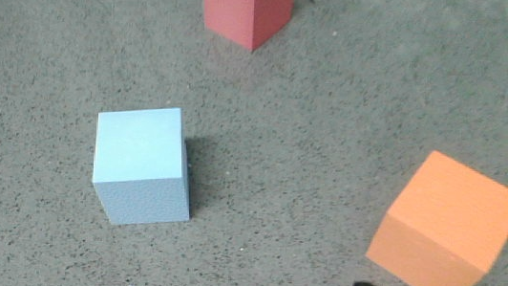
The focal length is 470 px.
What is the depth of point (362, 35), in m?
0.45
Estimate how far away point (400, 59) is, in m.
0.43
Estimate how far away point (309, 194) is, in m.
0.36
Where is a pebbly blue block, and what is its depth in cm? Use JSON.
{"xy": [139, 178], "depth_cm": 30.7}
